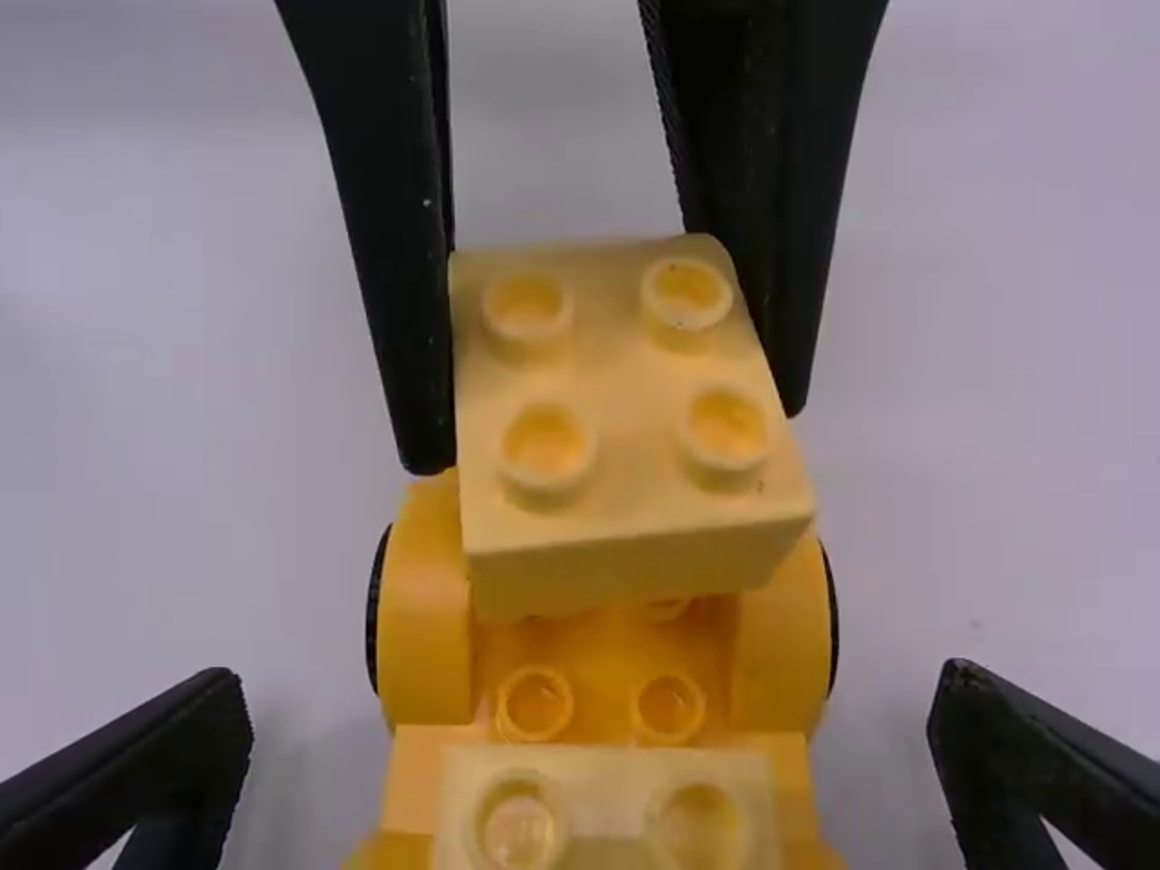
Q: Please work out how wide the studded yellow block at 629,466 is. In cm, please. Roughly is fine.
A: ~3 cm
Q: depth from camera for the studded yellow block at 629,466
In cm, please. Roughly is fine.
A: ~7 cm
